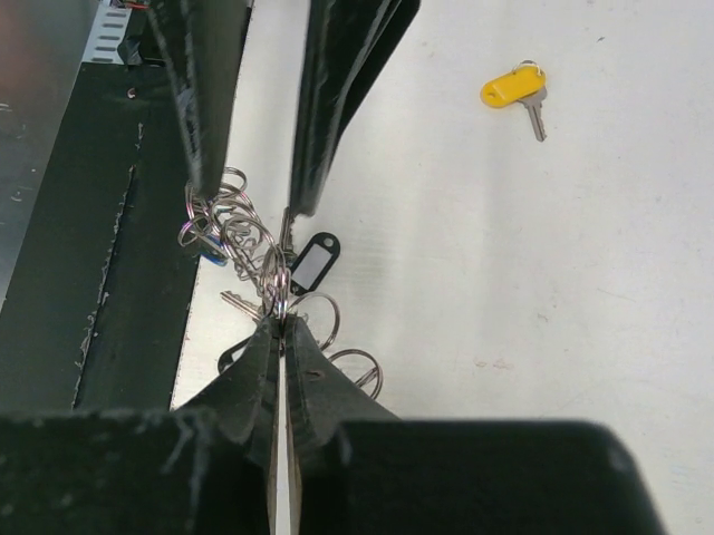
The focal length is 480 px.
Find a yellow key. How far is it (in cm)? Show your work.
Position in the image: (521, 83)
Endpoints: (484, 103), (541, 70)
Span in pixels = sqrt((541 - 484)**2 + (103 - 70)**2) = 66 px
Actual span ~ 4.7 cm
Distance = focal length * actual span / span in pixels = 480 * 4.7 / 66 = 34.2 cm
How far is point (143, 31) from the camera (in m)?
0.386
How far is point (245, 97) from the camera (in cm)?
36.4
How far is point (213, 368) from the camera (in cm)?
30.8
